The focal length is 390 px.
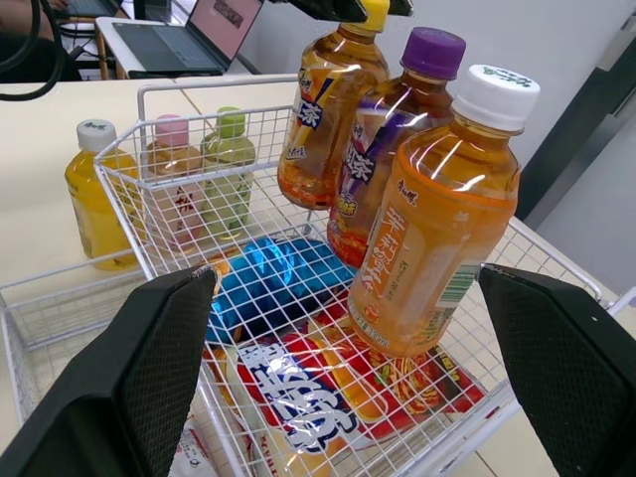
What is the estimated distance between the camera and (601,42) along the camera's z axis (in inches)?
25.25

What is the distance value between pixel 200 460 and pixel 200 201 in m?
0.222

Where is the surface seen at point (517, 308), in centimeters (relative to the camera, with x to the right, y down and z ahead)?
(4.3, 1.6, 8.6)

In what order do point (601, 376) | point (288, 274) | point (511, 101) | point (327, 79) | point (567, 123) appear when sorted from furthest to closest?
1. point (567, 123)
2. point (288, 274)
3. point (327, 79)
4. point (511, 101)
5. point (601, 376)

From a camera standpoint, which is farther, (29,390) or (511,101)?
(29,390)

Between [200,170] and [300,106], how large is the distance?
156mm

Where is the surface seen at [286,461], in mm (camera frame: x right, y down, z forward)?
(-25, 168, 289)

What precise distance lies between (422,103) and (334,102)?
73 mm

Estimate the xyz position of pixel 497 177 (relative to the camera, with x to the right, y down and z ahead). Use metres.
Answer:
(0.079, -0.026, 0.174)

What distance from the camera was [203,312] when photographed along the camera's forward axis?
0.092m

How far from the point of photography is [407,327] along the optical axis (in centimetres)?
23.1

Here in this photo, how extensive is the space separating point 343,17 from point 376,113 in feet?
0.266

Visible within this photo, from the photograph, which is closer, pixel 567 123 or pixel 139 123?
pixel 139 123

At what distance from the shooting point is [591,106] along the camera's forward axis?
67.3 centimetres

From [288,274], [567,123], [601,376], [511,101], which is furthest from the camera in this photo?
[567,123]

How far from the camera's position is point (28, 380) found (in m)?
0.327

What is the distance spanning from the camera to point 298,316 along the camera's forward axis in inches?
14.41

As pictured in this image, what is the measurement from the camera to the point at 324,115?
0.284 meters

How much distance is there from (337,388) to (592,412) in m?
0.274

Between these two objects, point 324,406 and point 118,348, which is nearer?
point 118,348

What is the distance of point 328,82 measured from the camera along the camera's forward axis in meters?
0.269

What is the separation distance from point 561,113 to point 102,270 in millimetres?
786

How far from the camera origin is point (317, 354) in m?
0.338
